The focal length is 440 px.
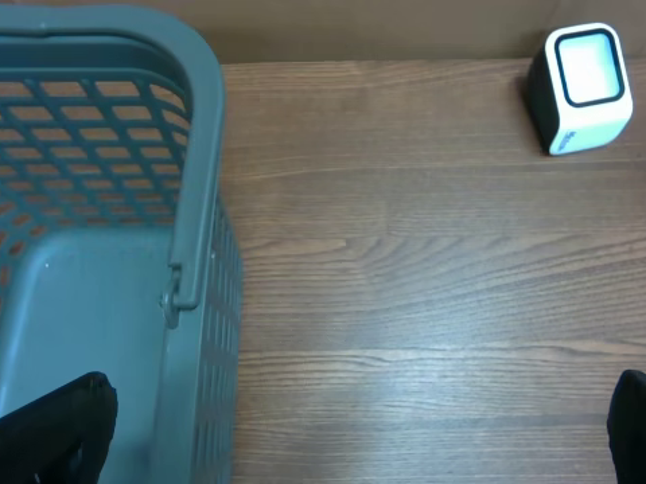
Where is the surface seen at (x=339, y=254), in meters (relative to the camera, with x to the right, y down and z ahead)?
(0.020, 0.014, 0.489)

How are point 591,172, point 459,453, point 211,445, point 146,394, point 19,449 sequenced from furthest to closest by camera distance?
point 591,172
point 146,394
point 459,453
point 211,445
point 19,449

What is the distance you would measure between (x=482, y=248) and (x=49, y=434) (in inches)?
18.40

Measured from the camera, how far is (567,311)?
45.4cm

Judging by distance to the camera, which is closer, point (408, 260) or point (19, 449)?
point (19, 449)

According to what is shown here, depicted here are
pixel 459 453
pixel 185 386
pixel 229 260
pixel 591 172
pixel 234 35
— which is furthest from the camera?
pixel 234 35

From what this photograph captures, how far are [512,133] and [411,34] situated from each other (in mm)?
181

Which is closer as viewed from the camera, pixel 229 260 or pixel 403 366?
pixel 229 260

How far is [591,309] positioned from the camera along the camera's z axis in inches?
17.85

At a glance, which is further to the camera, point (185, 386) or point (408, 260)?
point (408, 260)

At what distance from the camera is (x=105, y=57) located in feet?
0.821

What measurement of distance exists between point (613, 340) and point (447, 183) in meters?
0.246

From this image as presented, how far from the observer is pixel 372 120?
547 mm

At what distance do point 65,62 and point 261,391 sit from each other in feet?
1.075

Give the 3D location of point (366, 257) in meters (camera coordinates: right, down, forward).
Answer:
(0.049, 0.017, 0.487)

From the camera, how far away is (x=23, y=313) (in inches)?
18.69

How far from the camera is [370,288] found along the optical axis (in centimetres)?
47.5

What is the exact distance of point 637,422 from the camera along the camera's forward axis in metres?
0.081

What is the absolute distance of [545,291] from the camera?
1.519 feet

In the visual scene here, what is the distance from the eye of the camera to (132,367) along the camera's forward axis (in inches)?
17.87

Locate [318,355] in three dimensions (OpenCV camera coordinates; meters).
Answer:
(-0.004, 0.118, 0.454)

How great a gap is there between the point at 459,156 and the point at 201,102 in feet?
1.246

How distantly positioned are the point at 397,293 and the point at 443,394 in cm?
11.2
